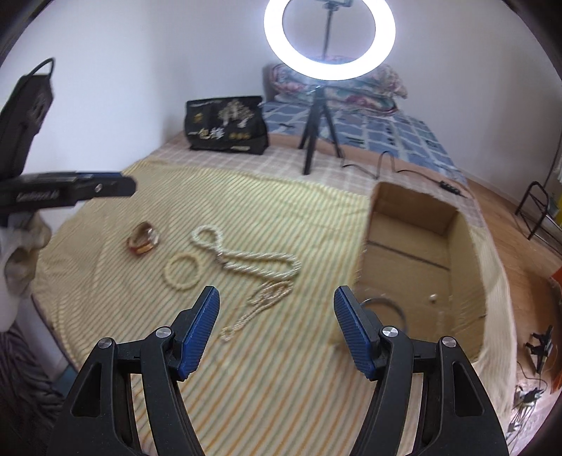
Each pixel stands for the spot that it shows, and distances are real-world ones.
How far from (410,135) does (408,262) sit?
85.6cm

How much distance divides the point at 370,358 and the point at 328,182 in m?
0.393

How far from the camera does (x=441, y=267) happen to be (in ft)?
0.845

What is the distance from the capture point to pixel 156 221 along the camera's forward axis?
0.342 meters

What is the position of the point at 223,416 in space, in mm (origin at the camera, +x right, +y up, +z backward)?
(-52, -177, -149)

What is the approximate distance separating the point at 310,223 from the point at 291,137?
15.00 inches

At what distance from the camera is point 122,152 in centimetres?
47.0

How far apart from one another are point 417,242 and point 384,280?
10.6 centimetres

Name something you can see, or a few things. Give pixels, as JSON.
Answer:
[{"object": "thin chain", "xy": [260, 305]}, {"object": "box", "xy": [471, 246]}]

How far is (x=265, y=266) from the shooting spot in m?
0.279

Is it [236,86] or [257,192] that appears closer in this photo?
[257,192]

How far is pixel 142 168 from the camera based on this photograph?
1.593 feet

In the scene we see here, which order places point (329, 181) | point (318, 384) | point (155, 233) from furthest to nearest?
1. point (329, 181)
2. point (155, 233)
3. point (318, 384)

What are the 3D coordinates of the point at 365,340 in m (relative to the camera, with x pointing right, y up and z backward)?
(0.034, -0.041, -0.070)

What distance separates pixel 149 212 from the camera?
0.359 metres

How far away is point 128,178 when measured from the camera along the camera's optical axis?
14.9cm

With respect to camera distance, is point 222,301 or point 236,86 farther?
point 236,86

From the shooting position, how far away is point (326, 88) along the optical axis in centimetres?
94.3
